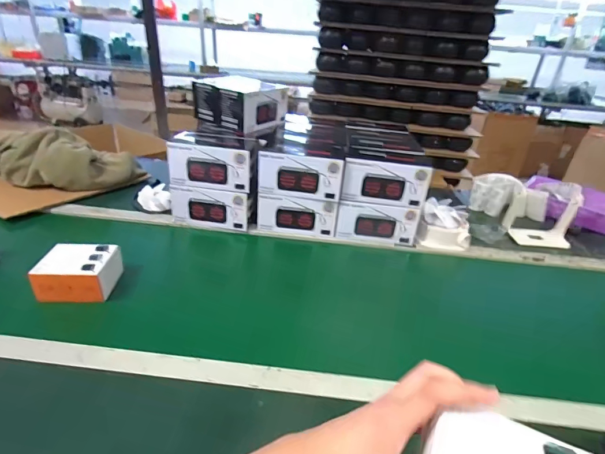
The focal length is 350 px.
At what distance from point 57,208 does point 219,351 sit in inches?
23.90

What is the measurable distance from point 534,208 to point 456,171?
2.338 feet

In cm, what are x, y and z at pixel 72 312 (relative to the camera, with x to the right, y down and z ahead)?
(-55.2, 20.4, 84.6)

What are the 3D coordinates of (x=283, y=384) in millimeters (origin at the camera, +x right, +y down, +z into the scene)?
(-29, 232, 521)

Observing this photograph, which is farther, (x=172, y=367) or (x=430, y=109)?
(x=430, y=109)

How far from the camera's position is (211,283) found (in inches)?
42.51

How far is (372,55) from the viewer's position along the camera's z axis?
5.043 ft

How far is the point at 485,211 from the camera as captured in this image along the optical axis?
1.043m

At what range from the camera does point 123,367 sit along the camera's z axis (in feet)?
1.646

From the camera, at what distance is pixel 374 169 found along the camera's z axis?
0.791 meters

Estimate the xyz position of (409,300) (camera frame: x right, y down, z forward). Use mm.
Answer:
(288, 196, 948)

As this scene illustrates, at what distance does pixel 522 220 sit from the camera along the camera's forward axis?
1.025m

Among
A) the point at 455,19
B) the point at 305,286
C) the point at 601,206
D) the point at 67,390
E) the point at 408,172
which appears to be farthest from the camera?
the point at 455,19

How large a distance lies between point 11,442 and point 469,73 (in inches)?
70.36

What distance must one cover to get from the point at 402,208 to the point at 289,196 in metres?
0.264

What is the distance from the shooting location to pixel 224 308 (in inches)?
44.04

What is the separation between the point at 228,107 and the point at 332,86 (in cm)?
86.0

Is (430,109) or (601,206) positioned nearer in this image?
(601,206)

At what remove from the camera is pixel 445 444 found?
0.908ft

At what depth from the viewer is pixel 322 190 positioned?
808 mm

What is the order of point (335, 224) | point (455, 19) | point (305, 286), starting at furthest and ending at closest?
point (455, 19)
point (305, 286)
point (335, 224)

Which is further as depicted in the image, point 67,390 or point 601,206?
point 601,206

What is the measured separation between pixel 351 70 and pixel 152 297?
1253 mm
